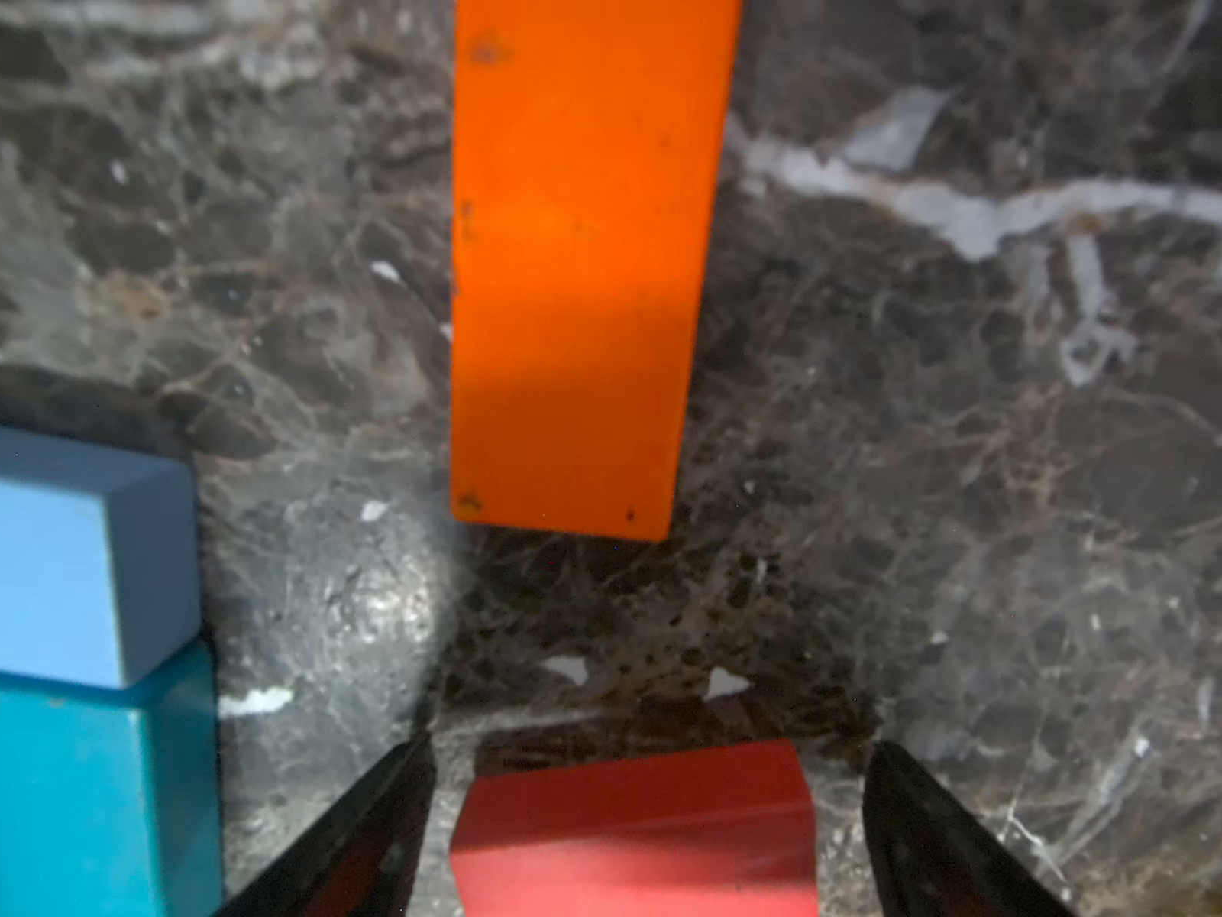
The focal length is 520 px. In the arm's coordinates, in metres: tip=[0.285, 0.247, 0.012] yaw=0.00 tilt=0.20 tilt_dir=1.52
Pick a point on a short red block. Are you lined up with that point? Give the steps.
Short red block: at (686, 832)
Going straight down, the gripper lands at: (645, 761)
Offset right in the image: about 0.006 m
Offset up in the image: about 0.003 m
Image right, in the arm's axes = (cos(yaw), sin(yaw)) = (cos(0.00), sin(0.00)) = (1.000, 0.000)
Image up, in the arm's axes = (-sin(yaw), cos(yaw)) = (0.000, 1.000)
Move = offset right * image right + offset up * image up = 0.006 * (1.000, 0.000) + 0.003 * (0.000, 1.000) = (0.006, 0.003) m
Target = tip + move = (0.285, 0.247) + (0.006, 0.003) = (0.291, 0.250) m
Distance to move = sqrt(0.006^2 + 0.003^2) = 0.007 m
Lined up (within 0.02 m)? 0.007 < 0.02, so yes
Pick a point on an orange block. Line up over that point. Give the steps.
Orange block: at (590, 84)
Going straight down, the gripper lands at: (645, 761)
Offset right in the image: about -0.007 m
Offset up in the image: about 0.097 m
Image right, in the arm's axes = (cos(yaw), sin(yaw)) = (cos(0.00), sin(0.00)) = (1.000, 0.000)
Image up, in the arm's axes = (-sin(yaw), cos(yaw)) = (0.000, 1.000)
Move = offset right * image right + offset up * image up = -0.007 * (1.000, 0.000) + 0.097 * (0.000, 1.000) = (-0.007, 0.097) m
Target = tip + move = (0.285, 0.247) + (-0.007, 0.097) = (0.278, 0.344) m
Distance to move = sqrt((-0.007)^2 + 0.097^2) = 0.097 m
Lined up to begin with (within 0.02 m)? 0.097 >= 0.02, so no
